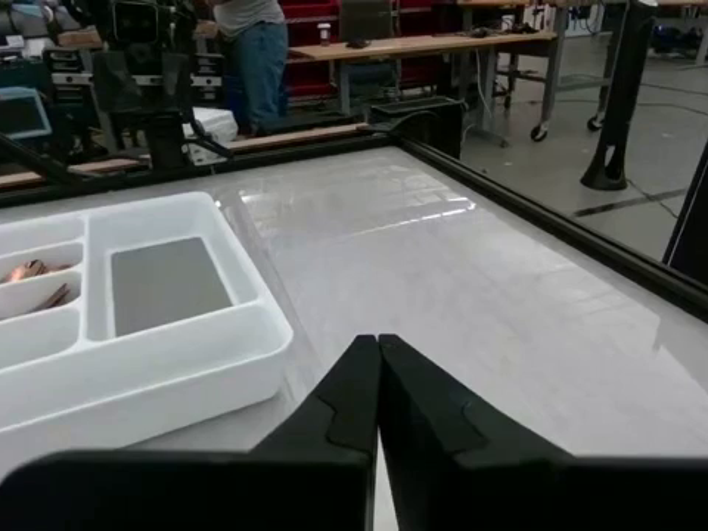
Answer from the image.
**distance camera the spot at pixel (382, 31)
In meters, please. Roughly is fine.**
3.5

**distance camera the spot at pixel (581, 33)
In meters, please. Roughly is fine.**
4.0

**distance camera the spot at pixel (652, 276)
In meters, please. Roughly is fine.**
0.4

**distance camera the spot at pixel (6, 31)
In meters, please. Roughly is fine.**
2.1

**distance camera the spot at pixel (651, 157)
In meters, please. Roughly is fine.**
3.2

